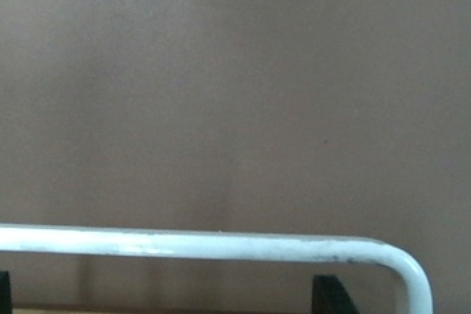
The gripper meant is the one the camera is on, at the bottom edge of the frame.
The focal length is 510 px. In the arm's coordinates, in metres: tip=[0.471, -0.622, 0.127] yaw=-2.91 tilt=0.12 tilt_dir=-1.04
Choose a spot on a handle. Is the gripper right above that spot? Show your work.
Handle: pixel (163, 244)
Going straight down, the gripper lands at: (184, 222)
Offset right in the picture ~ 0.000 m
Offset up in the picture ~ 0.017 m (measured in the arm's xy plane; from this camera angle, the point appears below the landing spot)
Picture right, in the arm's axes = (cos(yaw), sin(yaw)) = (cos(-2.91), sin(-2.91)) = (-0.973, -0.230)
Picture up, in the arm's axes = (-sin(yaw), cos(yaw)) = (0.230, -0.973)
Move = offset right * picture right + offset up * picture up = 0.000 * (-0.973, -0.230) + 0.017 * (0.230, -0.973) = (0.004, -0.017) m
Target = tip + move = (0.471, -0.622) + (0.004, -0.017) = (0.475, -0.639) m
Distance to move = sqrt(0.004**2 + (-0.017)**2) = 0.017 m
Lined up (within 0.02 m)? 0.017 < 0.02, so yes
